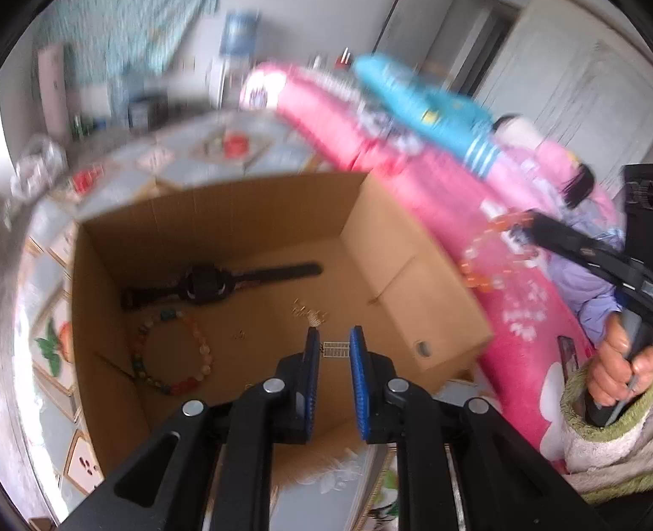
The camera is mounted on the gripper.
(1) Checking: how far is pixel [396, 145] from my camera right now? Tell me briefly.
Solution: Measured from the camera, pixel [396, 145] is 50.6 cm away.
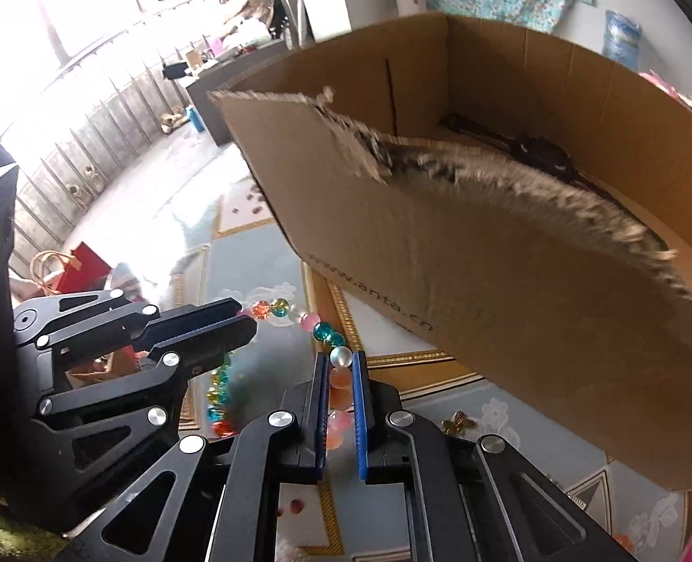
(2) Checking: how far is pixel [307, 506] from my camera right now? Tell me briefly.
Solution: Measured from the camera, pixel [307, 506] is 10.2 cm away.
